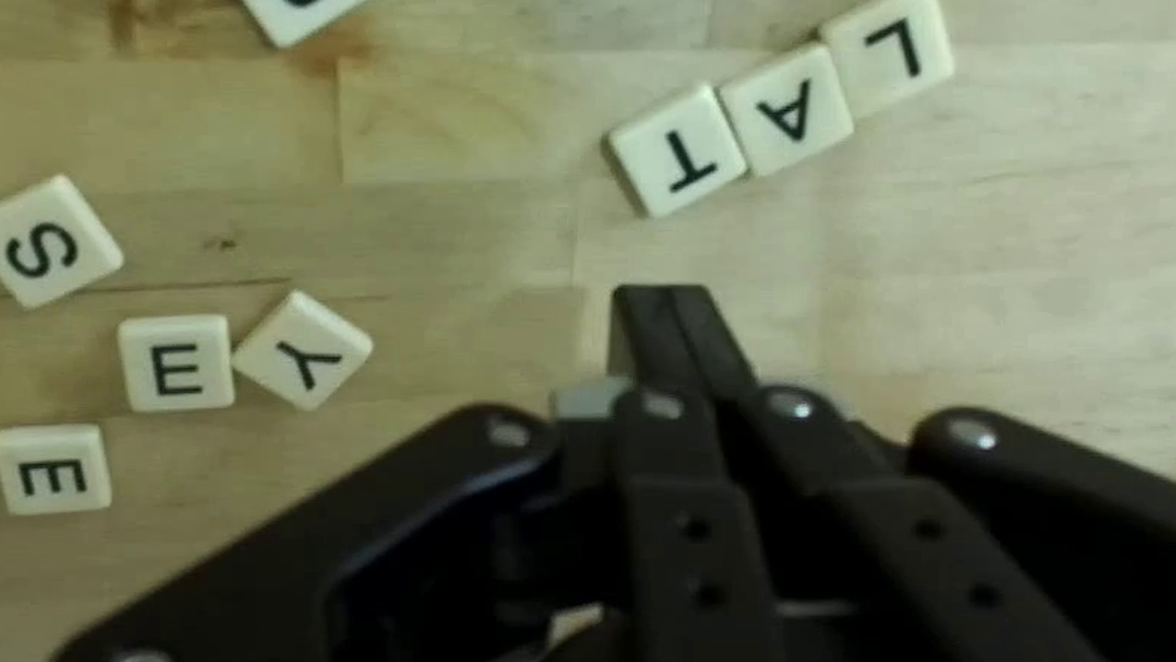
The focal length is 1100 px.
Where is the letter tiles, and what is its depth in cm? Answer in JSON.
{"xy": [303, 349], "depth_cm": 19.8}
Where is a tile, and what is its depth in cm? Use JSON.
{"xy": [786, 110], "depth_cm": 18.6}
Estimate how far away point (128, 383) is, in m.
0.20
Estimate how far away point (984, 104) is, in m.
0.19
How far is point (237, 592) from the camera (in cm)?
9.5
